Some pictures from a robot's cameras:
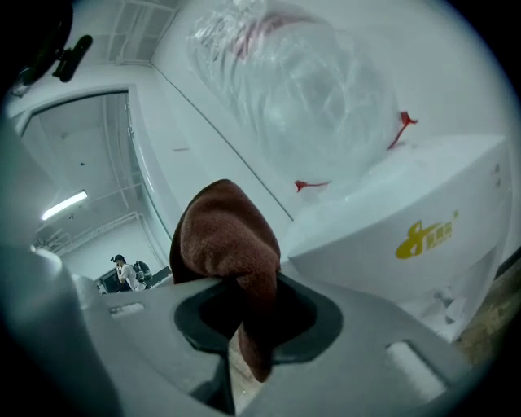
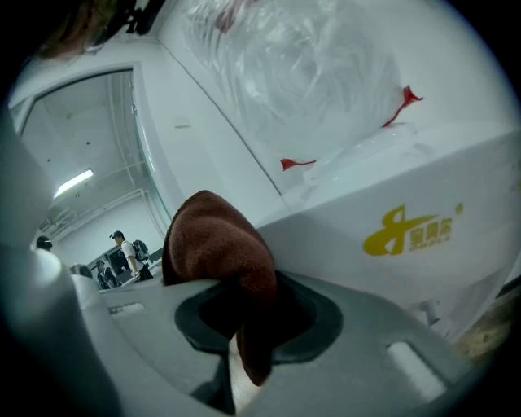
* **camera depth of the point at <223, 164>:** 21 in.
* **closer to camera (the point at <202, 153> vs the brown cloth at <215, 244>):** The brown cloth at <215, 244>.
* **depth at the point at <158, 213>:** 129 in.
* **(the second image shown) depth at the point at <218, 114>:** 16 in.
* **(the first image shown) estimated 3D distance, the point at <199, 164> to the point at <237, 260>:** 26 in.
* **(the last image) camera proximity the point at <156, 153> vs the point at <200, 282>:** The point at <200, 282>.
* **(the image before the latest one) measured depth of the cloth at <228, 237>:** 3 in.
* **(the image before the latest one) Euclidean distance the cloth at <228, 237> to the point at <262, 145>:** 15 in.
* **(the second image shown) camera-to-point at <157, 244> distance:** 120 in.
